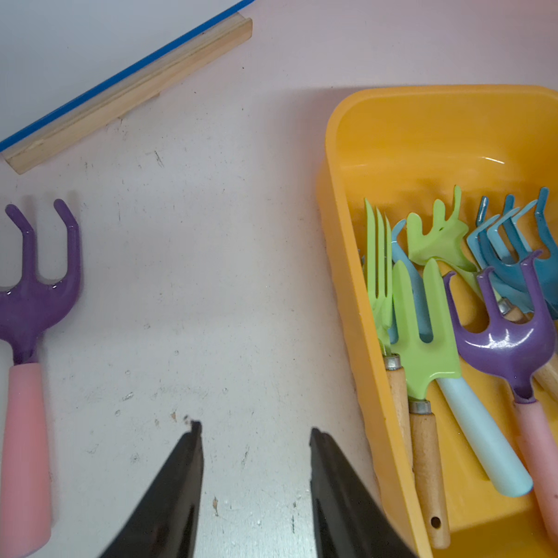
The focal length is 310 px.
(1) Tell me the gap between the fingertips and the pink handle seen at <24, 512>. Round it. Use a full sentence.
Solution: Distance from the claw tips to the pink handle seen at <24, 512> is estimated at 0.18 m.
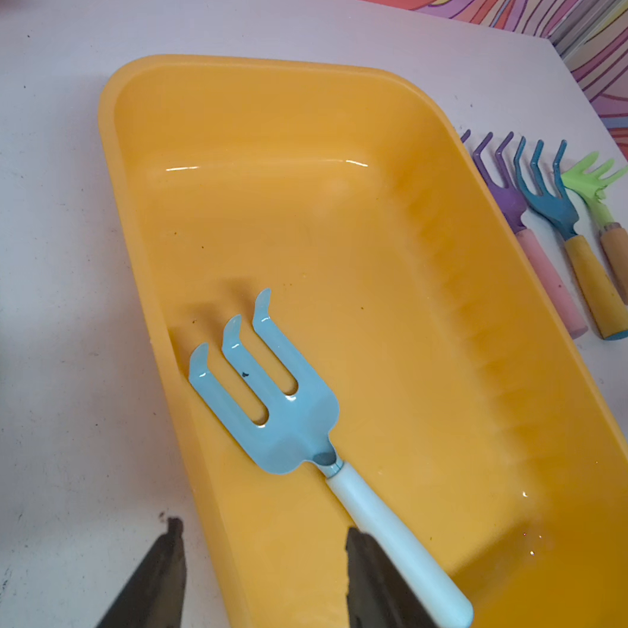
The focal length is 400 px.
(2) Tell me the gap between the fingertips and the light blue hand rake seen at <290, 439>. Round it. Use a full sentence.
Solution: Distance from the claw tips to the light blue hand rake seen at <290, 439> is estimated at 0.14 m.
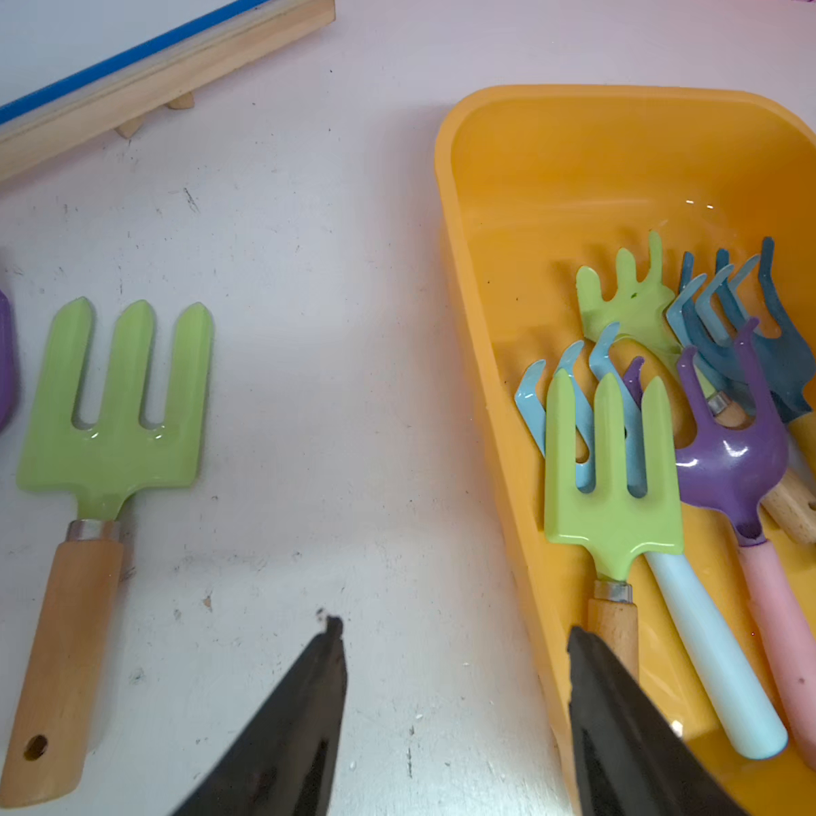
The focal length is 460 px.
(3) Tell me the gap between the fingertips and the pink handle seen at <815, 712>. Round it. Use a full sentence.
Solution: Distance from the claw tips to the pink handle seen at <815, 712> is estimated at 0.23 m.
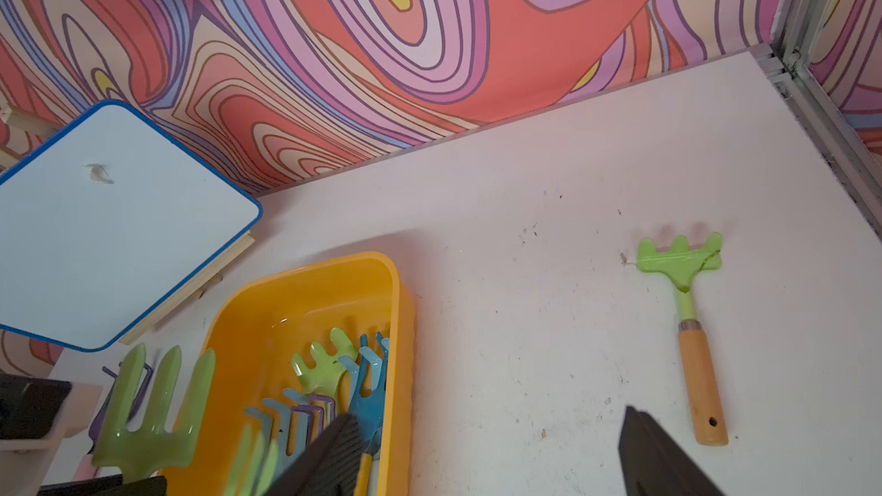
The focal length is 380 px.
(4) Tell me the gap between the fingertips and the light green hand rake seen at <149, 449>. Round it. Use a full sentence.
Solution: Distance from the claw tips to the light green hand rake seen at <149, 449> is estimated at 0.40 m.
